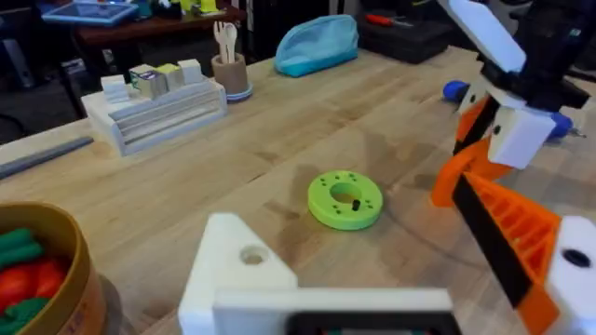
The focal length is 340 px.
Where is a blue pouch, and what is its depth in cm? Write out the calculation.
Position in the image: (319, 43)
Edges: (308, 22), (322, 68)
Size in pixels = sqrt((322 - 308)^2 + (68 - 22)^2) = 48 px
Real size ≈ 9.7 cm
Distance from the camera = focal length * real size / size in pixels = 340 * 9.7 / 48 = 68.7 cm
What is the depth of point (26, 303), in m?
0.232
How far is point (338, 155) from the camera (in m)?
0.496
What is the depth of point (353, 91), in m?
0.665
